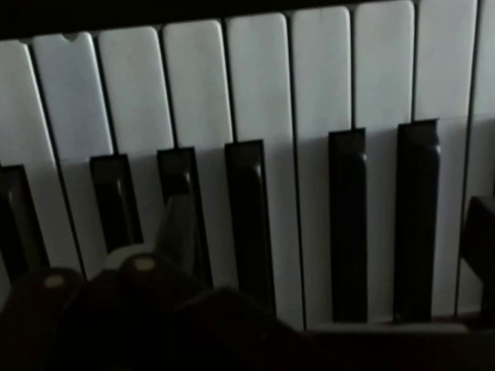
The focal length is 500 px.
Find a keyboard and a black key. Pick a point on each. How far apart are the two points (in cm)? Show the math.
Keyboard: pixel (336, 82), depth ≈ 19.5 cm
Black key: pixel (348, 140), depth ≈ 20.0 cm
Offset in the image plane ≈ 2.3 cm
Depth offset = 20.0 - 19.5 = 0.5 cm
Distance = √(offset in the image plane² + depth offset²) = √(2.3² + 0.5²) = 2.4 cm
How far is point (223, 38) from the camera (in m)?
0.19
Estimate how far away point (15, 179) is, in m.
0.20
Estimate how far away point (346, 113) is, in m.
0.20
